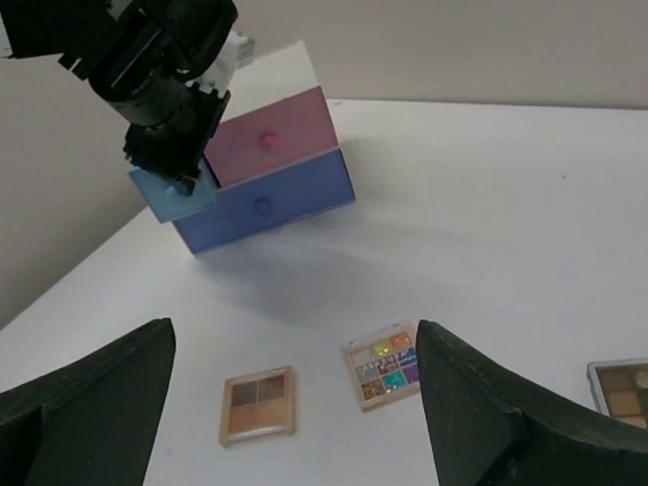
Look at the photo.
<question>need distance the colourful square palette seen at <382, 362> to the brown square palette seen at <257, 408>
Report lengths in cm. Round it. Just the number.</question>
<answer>12</answer>
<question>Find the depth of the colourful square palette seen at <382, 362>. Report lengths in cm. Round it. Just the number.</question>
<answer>47</answer>
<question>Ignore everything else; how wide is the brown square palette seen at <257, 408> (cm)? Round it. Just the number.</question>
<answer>7</answer>
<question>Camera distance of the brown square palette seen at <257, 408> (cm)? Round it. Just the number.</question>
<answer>47</answer>
